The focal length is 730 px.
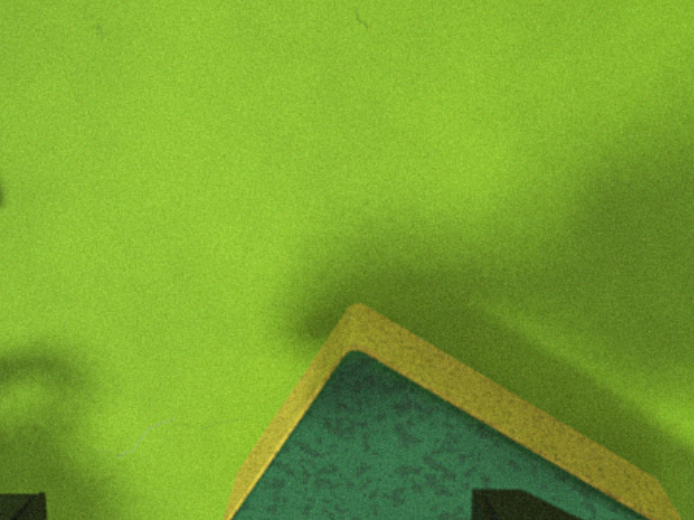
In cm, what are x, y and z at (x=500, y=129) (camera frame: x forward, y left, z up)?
(17.5, -3.7, 3.1)

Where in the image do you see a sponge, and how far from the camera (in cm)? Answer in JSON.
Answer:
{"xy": [405, 477], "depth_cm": 16.5}

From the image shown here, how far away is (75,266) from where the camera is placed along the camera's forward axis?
189 millimetres

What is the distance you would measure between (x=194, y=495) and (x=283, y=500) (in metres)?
0.053

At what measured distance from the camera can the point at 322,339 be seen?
0.193 m

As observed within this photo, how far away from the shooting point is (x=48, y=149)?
0.180 metres

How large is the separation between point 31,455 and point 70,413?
0.019m

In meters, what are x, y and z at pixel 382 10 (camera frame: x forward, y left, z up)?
(0.167, -0.008, 0.057)

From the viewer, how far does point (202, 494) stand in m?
0.210

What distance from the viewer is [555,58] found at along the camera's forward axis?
6.66 inches

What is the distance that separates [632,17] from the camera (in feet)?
0.545

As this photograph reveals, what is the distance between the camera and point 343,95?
0.173m

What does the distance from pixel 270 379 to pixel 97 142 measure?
0.077 m

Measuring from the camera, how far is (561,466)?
0.172m
